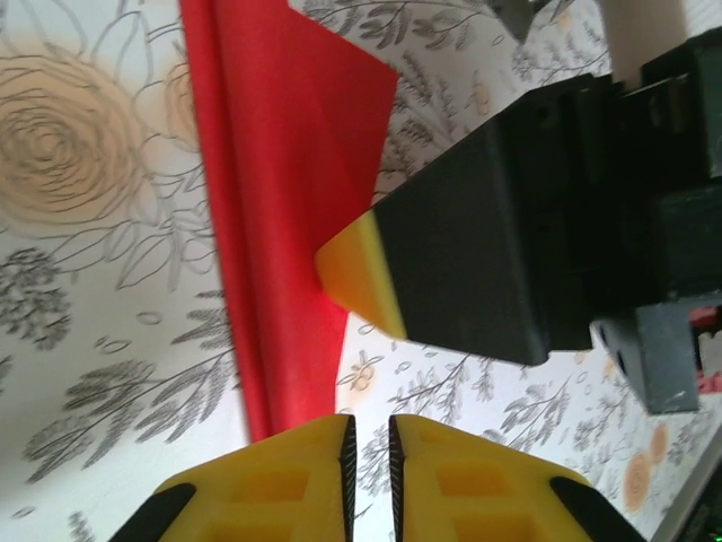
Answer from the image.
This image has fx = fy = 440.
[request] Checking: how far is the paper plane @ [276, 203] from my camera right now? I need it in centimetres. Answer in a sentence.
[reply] The paper plane @ [276, 203] appears at a camera distance of 12.7 cm.
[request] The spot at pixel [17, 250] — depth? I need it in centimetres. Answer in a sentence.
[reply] Measured from the camera, the spot at pixel [17, 250] is 9.7 cm away.
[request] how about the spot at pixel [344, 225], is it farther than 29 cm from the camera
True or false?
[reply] false
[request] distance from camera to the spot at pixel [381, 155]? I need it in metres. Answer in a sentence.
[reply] The camera is separated from the spot at pixel [381, 155] by 0.159 m.
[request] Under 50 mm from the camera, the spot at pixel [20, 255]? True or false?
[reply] false
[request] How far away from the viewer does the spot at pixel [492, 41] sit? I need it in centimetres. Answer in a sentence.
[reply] The distance between the lens and the spot at pixel [492, 41] is 19.7 cm.
